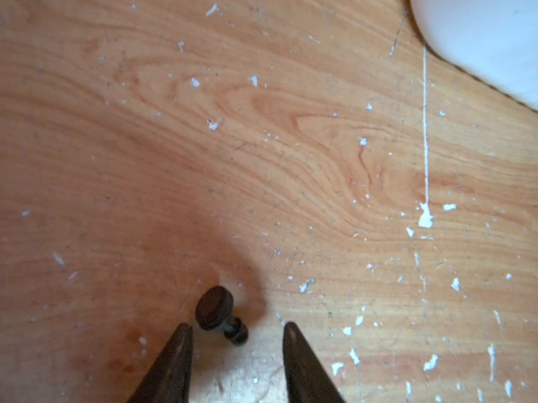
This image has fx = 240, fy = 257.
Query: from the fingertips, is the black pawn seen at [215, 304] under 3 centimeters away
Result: yes
